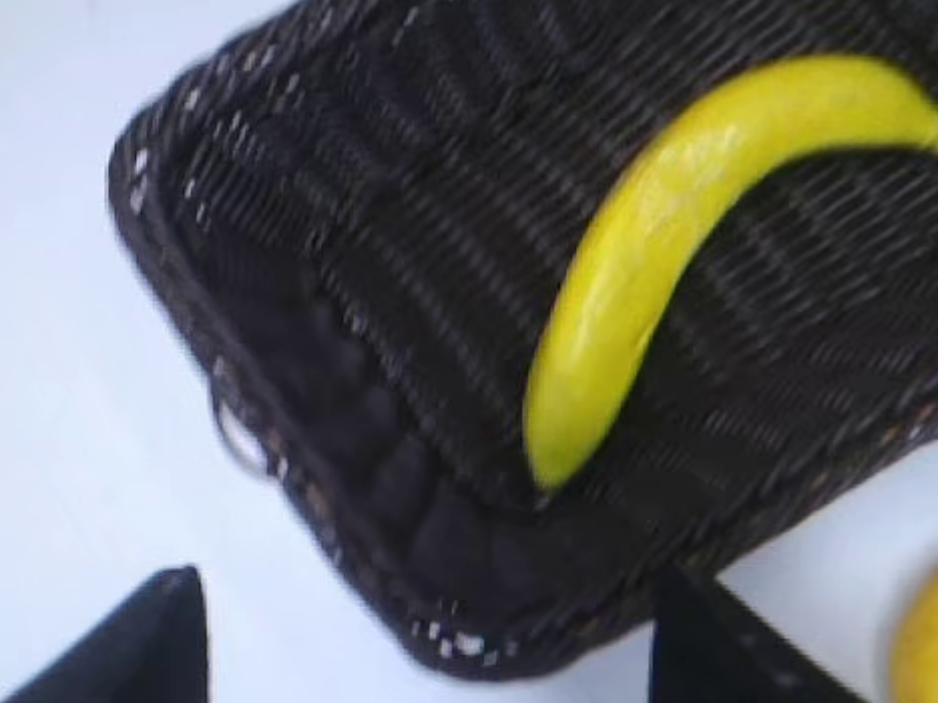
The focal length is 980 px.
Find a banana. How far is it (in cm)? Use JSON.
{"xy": [665, 227], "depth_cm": 30.1}
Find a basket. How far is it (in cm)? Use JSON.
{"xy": [290, 426], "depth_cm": 28.0}
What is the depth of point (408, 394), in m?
0.350
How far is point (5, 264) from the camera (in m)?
0.381
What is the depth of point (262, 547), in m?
0.360
